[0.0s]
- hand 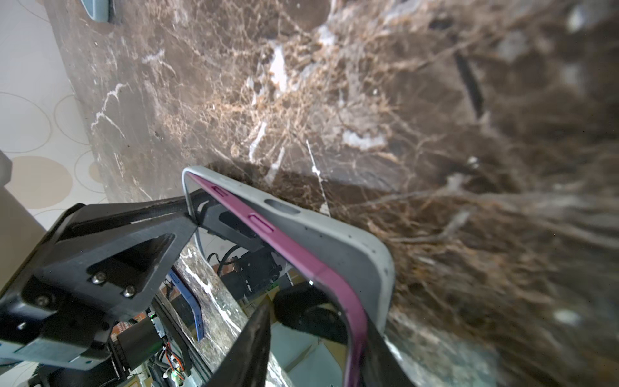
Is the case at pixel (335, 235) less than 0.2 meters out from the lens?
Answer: Yes.
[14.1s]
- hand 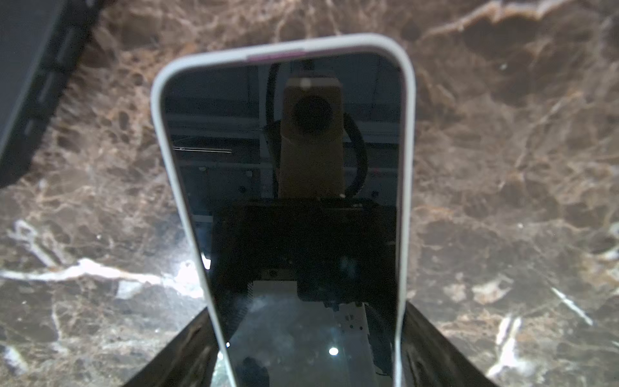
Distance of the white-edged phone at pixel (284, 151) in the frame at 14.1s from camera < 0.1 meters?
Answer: Yes.
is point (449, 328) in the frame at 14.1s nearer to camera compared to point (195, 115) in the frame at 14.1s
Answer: No.
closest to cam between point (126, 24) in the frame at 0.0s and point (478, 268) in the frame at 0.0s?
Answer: Point (478, 268) in the frame at 0.0s.
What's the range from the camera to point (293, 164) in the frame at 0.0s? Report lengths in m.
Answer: 0.098 meters.
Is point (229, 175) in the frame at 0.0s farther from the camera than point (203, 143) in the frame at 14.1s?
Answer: Yes.
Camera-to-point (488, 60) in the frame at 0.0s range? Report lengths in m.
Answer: 0.051 meters.
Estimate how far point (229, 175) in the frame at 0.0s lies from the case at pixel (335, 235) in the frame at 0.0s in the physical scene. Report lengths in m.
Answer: 0.083 meters.
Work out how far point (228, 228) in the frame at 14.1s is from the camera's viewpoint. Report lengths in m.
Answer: 0.080 meters.
